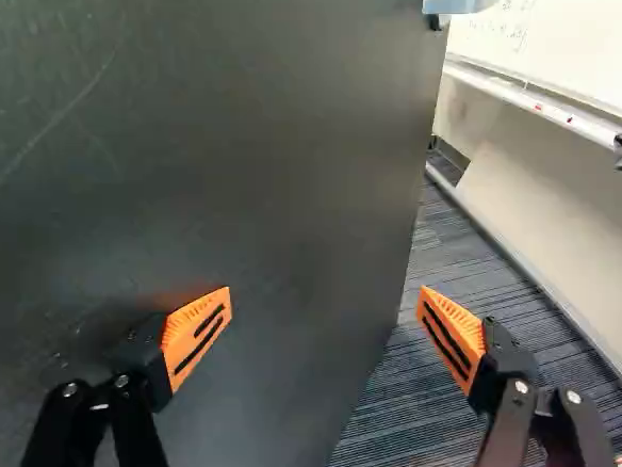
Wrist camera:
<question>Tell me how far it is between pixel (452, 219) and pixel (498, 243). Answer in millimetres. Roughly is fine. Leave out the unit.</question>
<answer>314</answer>
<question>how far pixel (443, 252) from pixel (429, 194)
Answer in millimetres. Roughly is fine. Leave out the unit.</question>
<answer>481</answer>
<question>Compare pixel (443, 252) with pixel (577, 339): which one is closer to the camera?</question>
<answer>pixel (577, 339)</answer>
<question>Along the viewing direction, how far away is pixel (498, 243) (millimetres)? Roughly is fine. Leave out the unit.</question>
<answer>1108</answer>
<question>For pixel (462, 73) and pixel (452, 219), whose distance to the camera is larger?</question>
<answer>pixel (452, 219)</answer>
